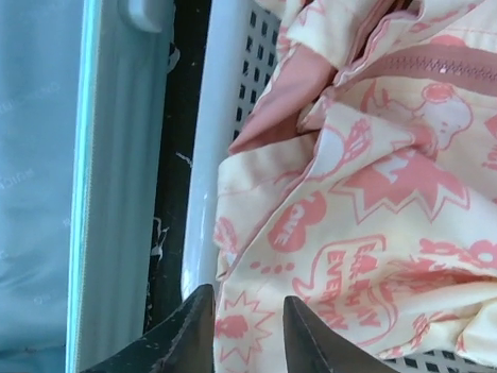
When the pink garment seen at (416, 206) is dragged toward the photo's centre, which side of it trails, right or left? Format: JSON
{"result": "right"}

In a horizontally flipped, selfie-style version of this photo, is the pink garment seen at (416, 206) on the left or right? Format: JSON
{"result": "left"}

